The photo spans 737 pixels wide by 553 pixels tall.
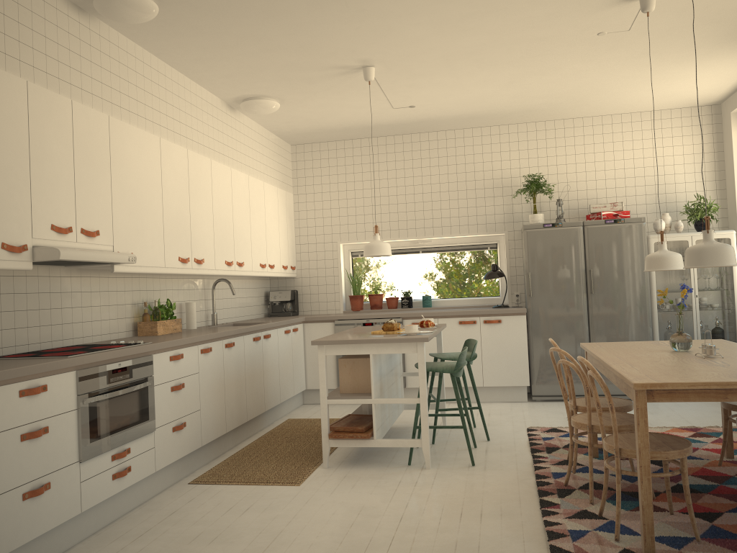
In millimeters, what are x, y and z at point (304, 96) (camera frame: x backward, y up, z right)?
(-5563, 1531, -561)

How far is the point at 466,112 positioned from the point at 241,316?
3.06 meters

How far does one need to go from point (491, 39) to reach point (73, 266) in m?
3.15

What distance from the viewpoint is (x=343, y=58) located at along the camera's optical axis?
15.4 feet

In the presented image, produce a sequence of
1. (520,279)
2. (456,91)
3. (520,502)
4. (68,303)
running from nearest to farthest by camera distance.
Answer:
(520,502)
(68,303)
(456,91)
(520,279)

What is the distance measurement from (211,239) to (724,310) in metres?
4.75

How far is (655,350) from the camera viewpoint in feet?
12.3

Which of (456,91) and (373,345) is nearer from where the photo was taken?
(373,345)

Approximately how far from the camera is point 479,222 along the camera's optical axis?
694cm

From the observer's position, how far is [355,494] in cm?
373

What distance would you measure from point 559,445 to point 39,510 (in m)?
3.31

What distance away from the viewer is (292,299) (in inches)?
282

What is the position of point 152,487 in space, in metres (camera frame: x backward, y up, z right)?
(-3.85, -1.30, -1.30)

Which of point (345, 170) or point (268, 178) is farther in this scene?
point (345, 170)

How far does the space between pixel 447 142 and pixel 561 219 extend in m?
1.52

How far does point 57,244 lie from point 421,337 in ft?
7.27

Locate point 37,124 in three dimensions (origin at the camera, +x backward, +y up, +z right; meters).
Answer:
(-3.27, 0.75, -1.70)

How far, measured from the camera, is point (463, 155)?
6.99 m

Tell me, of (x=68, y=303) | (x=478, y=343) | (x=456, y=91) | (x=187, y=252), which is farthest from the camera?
(x=478, y=343)

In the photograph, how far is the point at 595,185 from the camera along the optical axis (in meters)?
6.71

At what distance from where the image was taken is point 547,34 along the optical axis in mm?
4435

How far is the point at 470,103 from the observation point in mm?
6025

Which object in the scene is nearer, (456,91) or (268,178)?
(456,91)
